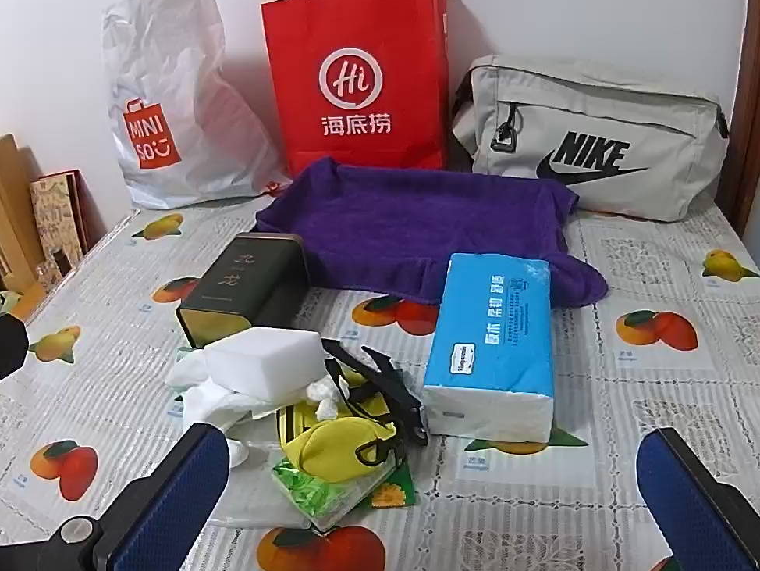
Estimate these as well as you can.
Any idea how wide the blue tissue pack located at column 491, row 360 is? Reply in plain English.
The real-world width of the blue tissue pack located at column 491, row 360 is close to 8.5cm.
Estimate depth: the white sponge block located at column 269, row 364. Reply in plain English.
In camera coordinates, the white sponge block located at column 269, row 364 has a depth of 27.6cm.
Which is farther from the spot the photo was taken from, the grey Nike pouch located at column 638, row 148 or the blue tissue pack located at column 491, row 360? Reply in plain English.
Of the grey Nike pouch located at column 638, row 148 and the blue tissue pack located at column 491, row 360, the camera is farther from the grey Nike pouch.
